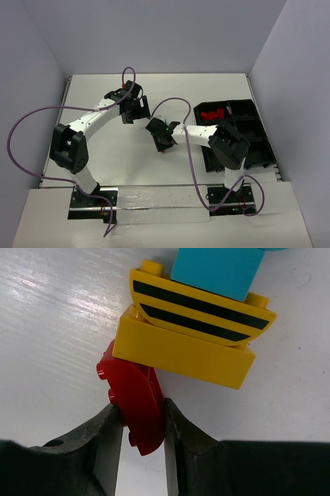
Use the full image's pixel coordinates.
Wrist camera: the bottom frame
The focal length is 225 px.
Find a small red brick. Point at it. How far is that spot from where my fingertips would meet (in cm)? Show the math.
Where the fingertips would meet: at (143, 403), depth ≈ 14.9 cm
Small red brick: at (136, 399), depth ≈ 11.8 cm
Forward = object depth - fingertip depth = 11.8 - 14.9 = -3.1 cm
Right of the fingertips ≈ -0.3 cm
Down from the fingertips ≈ -0.6 cm
Straight-line distance = √(forward² + right² + down²) = √((-3.1)² + (-0.3)² + (-0.6)²) = 3.2 cm
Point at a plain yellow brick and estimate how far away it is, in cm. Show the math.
Location: (184, 350)
Opposite edges: (117, 329), (251, 365)
Apparent size = √((251 - 117)² + (365 - 329)²) = 139 px
True size ≈ 6.3 cm
Depth = focal length × true size / apparent size = 225 × 6.3 / 139 = 10.2 cm
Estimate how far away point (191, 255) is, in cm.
8.4
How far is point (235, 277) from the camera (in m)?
0.09
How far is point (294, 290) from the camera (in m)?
0.12
